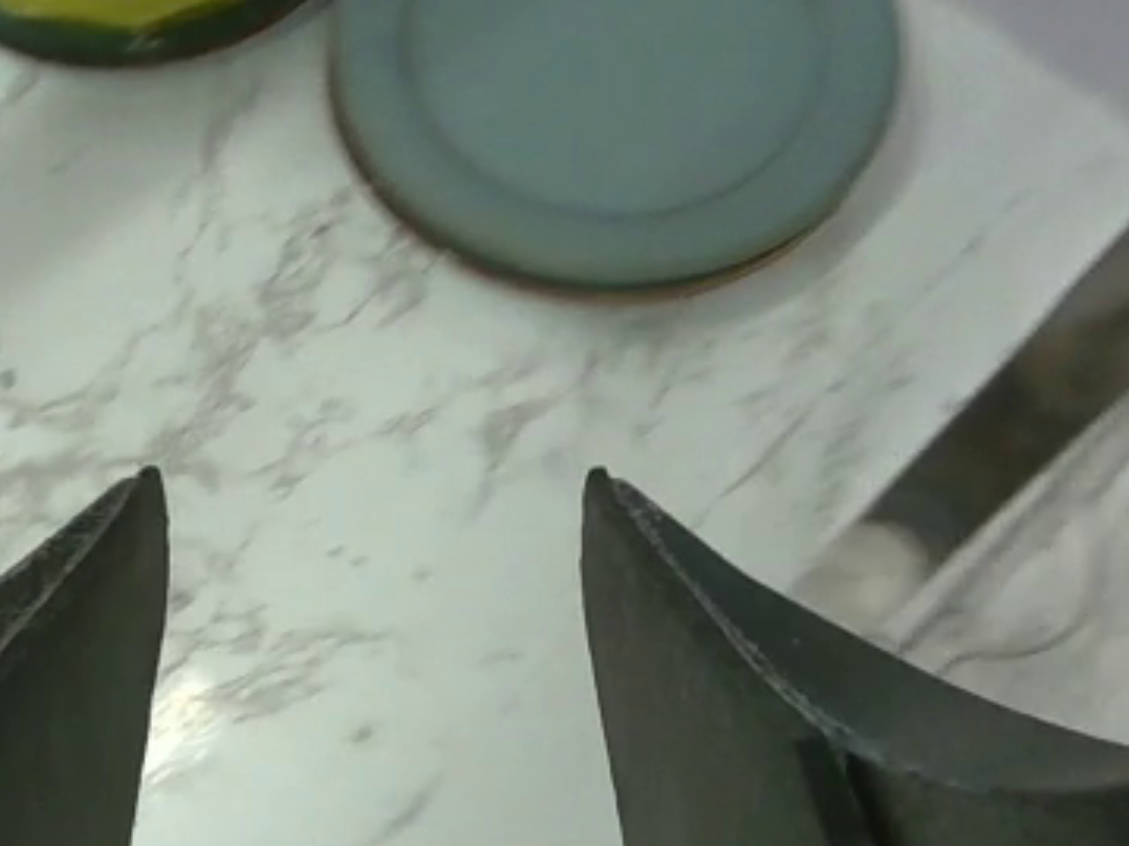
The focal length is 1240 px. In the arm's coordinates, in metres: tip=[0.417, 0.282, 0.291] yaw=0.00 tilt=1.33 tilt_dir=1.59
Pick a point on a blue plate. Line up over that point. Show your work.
Blue plate: at (617, 36)
Where the gripper would land: (463, 788)
Error right in the image ~ 0.074 m
Error up in the image ~ 0.282 m
Image right, in the arm's axes = (cos(yaw), sin(yaw)) = (cos(0.00), sin(0.00)) = (1.000, 0.000)
Image up, in the arm's axes = (-sin(yaw), cos(yaw)) = (0.000, 1.000)
Move = error right * image right + error up * image up = 0.074 * (1.000, 0.000) + 0.282 * (0.000, 1.000) = (0.074, 0.282) m
New position = tip + move = (0.417, 0.282) + (0.074, 0.282) = (0.491, 0.564) m
Distance to move = sqrt(0.074**2 + 0.282**2) = 0.292 m
Lined up before moving (within 0.02 m)? 0.292 >= 0.02, so no
